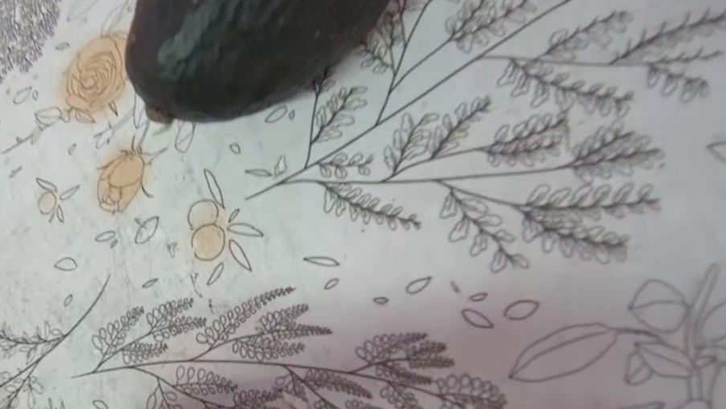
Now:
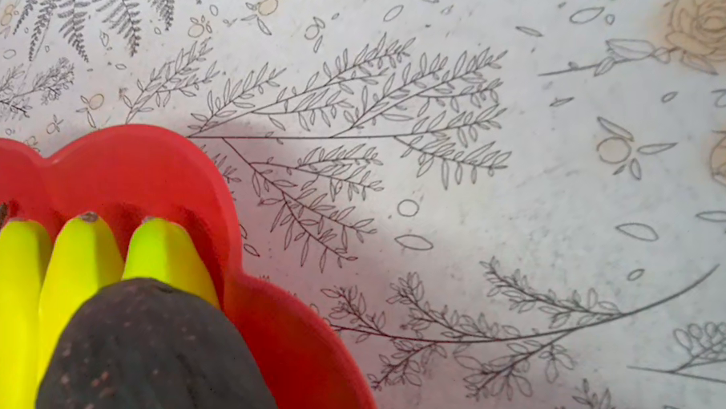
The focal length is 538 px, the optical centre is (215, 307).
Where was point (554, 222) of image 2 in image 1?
[20, 274]
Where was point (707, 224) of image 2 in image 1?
[101, 244]
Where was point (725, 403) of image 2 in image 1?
[123, 385]
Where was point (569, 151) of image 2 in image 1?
[23, 212]
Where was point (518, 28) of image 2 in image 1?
out of view
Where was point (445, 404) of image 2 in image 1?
out of view
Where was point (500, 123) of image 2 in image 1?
out of view
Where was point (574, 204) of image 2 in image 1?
[29, 255]
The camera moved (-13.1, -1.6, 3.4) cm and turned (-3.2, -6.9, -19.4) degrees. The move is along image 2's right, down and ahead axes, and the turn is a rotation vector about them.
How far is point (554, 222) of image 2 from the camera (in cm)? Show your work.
Same point in image 1: (20, 274)
Lens distortion: small
Corrected for the turn = (20, 274) rotated by (3.2, 6.9, 19.4) degrees = (114, 195)
Disparity in x = 114 − 554 = -440 px
Pixels from centre = 114 − 215 = -101 px
Depth = (focal length × move right − pixels from centre × move ahead) ÷ disparity = (538 × (-13.1) − (-101) × 3.4) ÷ (-440) = (-7047.8 − (-343.4)) ÷ (-440) = -6704.4 ÷ (-440) = 15.2 cm
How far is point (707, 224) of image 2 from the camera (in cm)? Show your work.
Same point in image 1: (101, 244)
Lens distortion: small
Corrected for the turn = (101, 244) rotated by (3.2, 6.9, 19.4) degrees = (197, 192)
Disparity in x = 197 − 707 = -510 px
Pixels from centre = 197 − 215 = -18 px
Depth = (focal length × move right − pixels from centre × move ahead) ÷ disparity = (538 × (-13.1) − (-18) × 3.4) ÷ (-510) = (-7047.8 − (-61.2)) ÷ (-510) = -6986.6 ÷ (-510) = 13.7 cm
